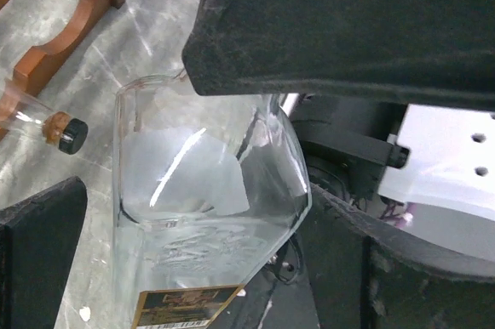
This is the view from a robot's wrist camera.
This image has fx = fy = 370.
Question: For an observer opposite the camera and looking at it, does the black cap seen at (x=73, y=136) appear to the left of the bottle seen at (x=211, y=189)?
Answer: No.

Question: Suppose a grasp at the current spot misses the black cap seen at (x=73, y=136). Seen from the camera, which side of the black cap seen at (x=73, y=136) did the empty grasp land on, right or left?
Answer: Right.

